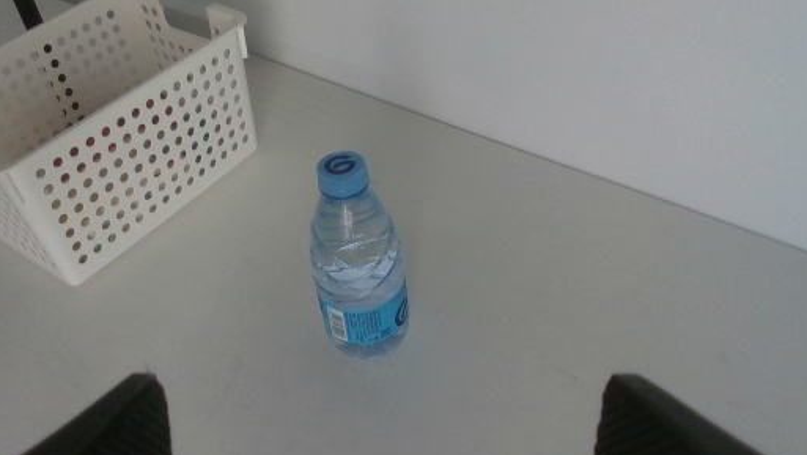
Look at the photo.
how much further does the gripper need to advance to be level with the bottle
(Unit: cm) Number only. 32.2
